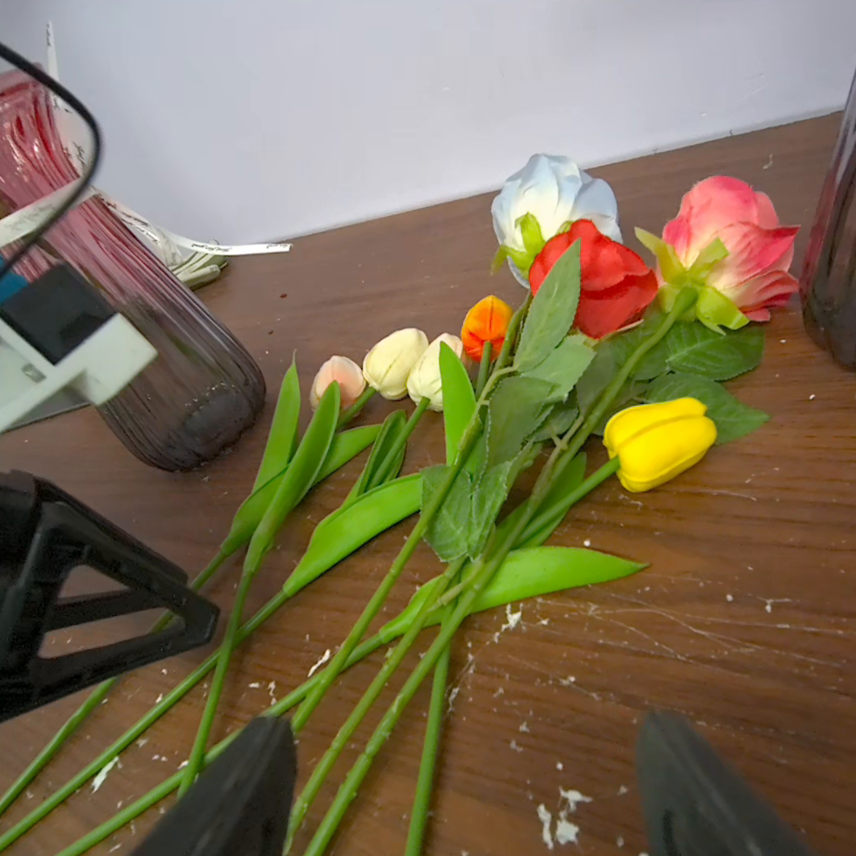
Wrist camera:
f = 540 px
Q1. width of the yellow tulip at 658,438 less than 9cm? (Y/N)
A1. Y.

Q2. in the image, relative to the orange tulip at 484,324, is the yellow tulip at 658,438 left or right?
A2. Right.

